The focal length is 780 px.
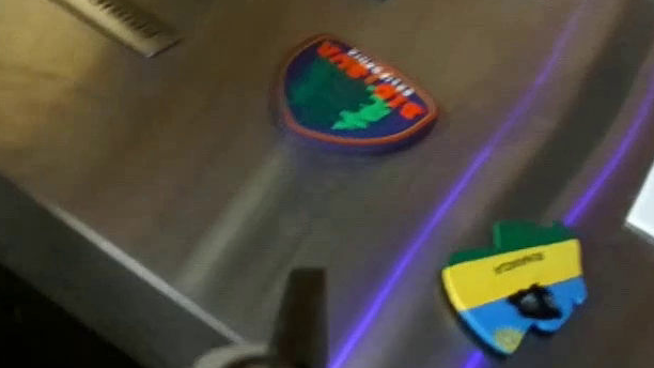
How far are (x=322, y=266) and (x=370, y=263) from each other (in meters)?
0.020

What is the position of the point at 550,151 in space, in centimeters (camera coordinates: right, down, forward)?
(11.4, -1.7, 39.2)

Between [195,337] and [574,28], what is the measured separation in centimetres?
31.3

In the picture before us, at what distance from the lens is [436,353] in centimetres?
29.5

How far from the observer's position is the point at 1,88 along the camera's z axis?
338 mm

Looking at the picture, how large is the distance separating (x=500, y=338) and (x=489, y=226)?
0.203 ft

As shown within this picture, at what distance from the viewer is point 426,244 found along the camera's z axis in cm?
33.1

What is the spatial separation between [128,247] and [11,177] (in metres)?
0.055

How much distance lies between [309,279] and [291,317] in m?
0.017

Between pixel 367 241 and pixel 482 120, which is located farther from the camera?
pixel 482 120

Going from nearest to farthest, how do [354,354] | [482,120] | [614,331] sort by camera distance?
1. [354,354]
2. [614,331]
3. [482,120]

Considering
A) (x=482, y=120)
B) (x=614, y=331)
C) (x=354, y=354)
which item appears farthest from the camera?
(x=482, y=120)

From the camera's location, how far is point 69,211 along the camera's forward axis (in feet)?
1.001

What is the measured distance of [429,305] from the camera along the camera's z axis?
0.309 meters

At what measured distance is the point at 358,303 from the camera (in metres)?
0.303

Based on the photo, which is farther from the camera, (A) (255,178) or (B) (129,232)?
(A) (255,178)

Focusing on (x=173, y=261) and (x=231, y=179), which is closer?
(x=173, y=261)

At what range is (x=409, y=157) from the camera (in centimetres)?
36.5

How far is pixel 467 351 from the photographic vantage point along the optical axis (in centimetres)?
29.8

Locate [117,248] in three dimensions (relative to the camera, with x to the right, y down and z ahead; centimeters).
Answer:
(-7.8, 2.4, 29.8)

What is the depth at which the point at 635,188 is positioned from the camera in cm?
38.6

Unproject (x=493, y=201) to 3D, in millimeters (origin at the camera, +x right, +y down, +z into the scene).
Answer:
(77, 8, 357)

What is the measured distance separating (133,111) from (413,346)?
15.7 centimetres
